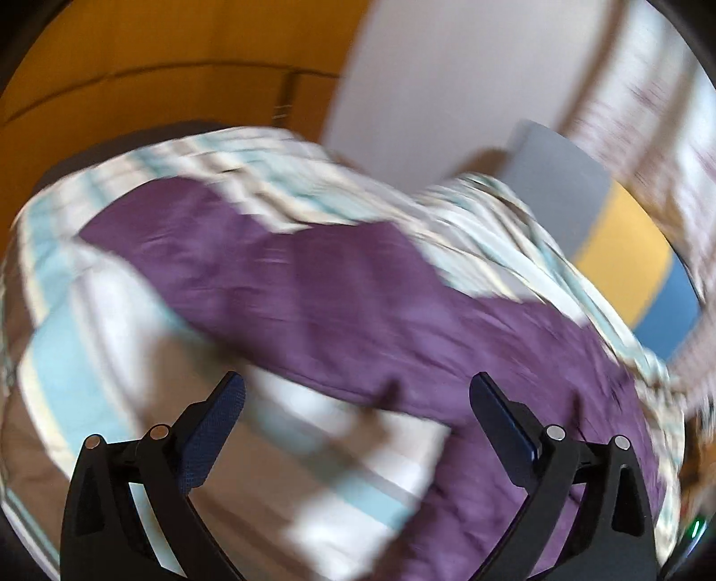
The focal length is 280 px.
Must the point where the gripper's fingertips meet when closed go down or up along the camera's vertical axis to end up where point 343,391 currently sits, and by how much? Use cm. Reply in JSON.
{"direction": "down", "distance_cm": 2.2}

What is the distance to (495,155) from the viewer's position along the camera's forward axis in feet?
3.22

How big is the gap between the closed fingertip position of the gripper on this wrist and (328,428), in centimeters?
5.6

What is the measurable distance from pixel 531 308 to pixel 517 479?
27.3 cm

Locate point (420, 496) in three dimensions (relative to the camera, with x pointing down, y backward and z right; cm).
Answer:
(12.5, -13.9, 3.9)

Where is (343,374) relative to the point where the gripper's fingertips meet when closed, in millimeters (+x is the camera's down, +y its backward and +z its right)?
(12, -35, -9)

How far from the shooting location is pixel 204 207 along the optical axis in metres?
0.21

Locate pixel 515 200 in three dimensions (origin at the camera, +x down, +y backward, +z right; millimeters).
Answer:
(-306, -725, 492)

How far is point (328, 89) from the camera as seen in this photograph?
3.736ft

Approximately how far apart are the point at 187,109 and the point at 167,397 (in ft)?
3.32

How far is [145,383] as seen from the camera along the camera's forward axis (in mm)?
129

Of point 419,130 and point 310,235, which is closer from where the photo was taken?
point 310,235

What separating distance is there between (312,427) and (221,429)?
84 millimetres

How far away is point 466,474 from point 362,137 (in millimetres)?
1508

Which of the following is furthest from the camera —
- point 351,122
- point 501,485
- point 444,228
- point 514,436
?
point 351,122

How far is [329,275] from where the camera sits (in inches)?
8.11

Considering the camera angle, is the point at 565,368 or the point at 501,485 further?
the point at 565,368

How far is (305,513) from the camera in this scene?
0.12 m

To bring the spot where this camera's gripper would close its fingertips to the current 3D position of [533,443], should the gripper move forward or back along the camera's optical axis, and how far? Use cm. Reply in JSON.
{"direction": "back", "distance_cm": 7.1}

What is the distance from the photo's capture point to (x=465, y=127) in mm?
991

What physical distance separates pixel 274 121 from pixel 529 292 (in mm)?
1239

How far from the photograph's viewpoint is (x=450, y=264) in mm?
324

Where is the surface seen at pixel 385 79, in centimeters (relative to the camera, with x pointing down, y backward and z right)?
(-109.4, -105.3, 13.7)

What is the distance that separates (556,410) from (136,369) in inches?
13.75

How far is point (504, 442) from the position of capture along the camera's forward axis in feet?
0.24

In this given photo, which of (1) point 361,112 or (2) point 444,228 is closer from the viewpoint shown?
(2) point 444,228

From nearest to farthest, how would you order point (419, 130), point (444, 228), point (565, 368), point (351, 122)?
1. point (565, 368)
2. point (444, 228)
3. point (419, 130)
4. point (351, 122)
